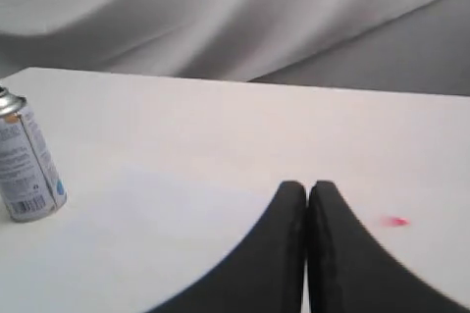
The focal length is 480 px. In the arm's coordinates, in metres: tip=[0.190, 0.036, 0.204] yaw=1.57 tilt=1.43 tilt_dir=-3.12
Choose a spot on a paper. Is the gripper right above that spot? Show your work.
Paper: pixel (135, 254)
Going straight down, the gripper lands: below the image
Error right in the image ≈ -0.196 m
Error up in the image ≈ 0.269 m
Image right, in the arm's axes = (cos(yaw), sin(yaw)) = (cos(1.57), sin(1.57)) = (0.001, 1.000)
Image up, in the arm's axes = (-sin(yaw), cos(yaw)) = (-1.000, 0.001)
Move = error right · image right + error up · image up = -0.196 · (0.001, 1.000) + 0.269 · (-1.000, 0.001) = (-0.269, -0.196) m
Goal = tip + move = (0.190, 0.036) + (-0.269, -0.196) = (-0.079, -0.160) m
Distance to move = √((-0.269)² + (-0.196)²) = 0.333 m
Lined up (within 0.02 m)? 0.333 ≥ 0.02, so no
